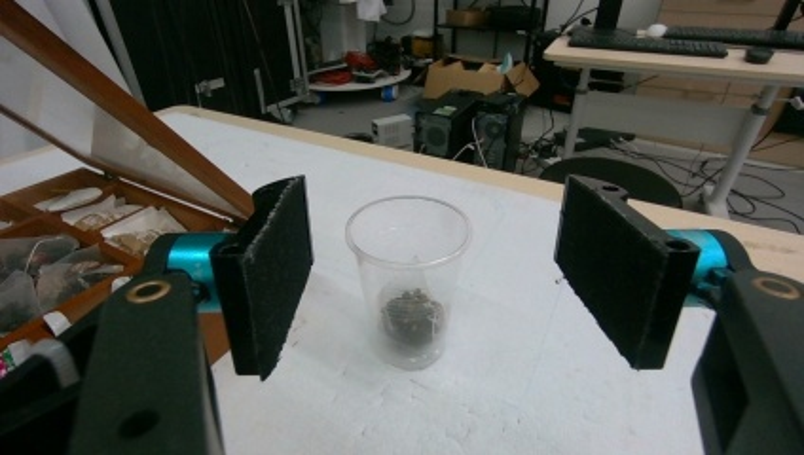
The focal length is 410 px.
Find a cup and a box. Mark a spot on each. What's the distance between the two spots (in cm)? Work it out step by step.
Cup: at (408, 232), depth: about 26.0 cm
Box: at (454, 72), depth: about 254.9 cm
Gap in the image plane: about 101.9 cm
Depth gap = 254.9 - 26.0 = 228.9 cm
Straight-line distance = sqrt(gap in the image plane^2 + depth gap^2) = sqrt(101.9^2 + 228.9^2) = 250.6 cm
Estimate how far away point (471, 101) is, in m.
1.802
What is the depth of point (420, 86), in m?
3.186
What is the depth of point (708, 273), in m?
0.077
